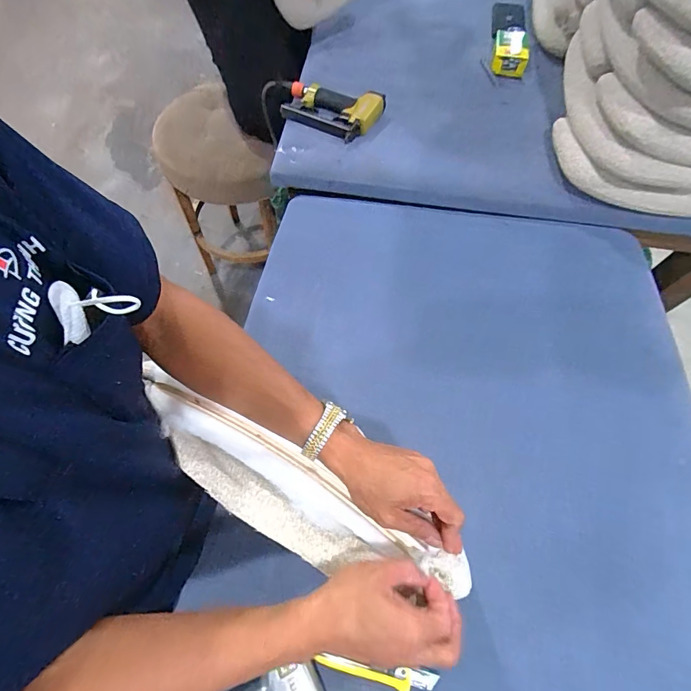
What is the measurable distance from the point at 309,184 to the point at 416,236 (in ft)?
0.85

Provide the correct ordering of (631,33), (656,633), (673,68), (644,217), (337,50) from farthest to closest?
1. (337,50)
2. (644,217)
3. (631,33)
4. (673,68)
5. (656,633)

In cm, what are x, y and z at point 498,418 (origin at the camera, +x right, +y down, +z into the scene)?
(26.3, 12.6, 69.8)

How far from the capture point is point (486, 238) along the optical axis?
0.84m

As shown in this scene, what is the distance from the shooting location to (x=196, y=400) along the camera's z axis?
45.0cm

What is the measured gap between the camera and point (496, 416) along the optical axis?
2.295ft

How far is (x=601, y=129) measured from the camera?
737mm

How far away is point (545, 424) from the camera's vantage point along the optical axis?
681 mm

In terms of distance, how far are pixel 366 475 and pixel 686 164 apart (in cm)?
77.0

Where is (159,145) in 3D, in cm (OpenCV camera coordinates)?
(-59.1, -63.4, 121.8)

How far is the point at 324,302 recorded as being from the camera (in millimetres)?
802

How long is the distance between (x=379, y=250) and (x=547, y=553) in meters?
0.61

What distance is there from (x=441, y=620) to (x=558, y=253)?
2.333 feet

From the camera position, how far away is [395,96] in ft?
3.25

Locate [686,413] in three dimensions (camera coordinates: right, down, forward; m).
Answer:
(0.524, 0.105, 0.642)

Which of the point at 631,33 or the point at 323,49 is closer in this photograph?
the point at 631,33

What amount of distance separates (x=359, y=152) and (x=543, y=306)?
0.50 m

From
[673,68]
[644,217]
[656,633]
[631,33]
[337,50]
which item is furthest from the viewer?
[337,50]

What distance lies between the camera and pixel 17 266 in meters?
0.21

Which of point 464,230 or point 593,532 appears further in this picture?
point 464,230

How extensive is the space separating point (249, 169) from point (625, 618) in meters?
1.28

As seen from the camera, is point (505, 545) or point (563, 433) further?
point (563, 433)

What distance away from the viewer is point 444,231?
849 millimetres
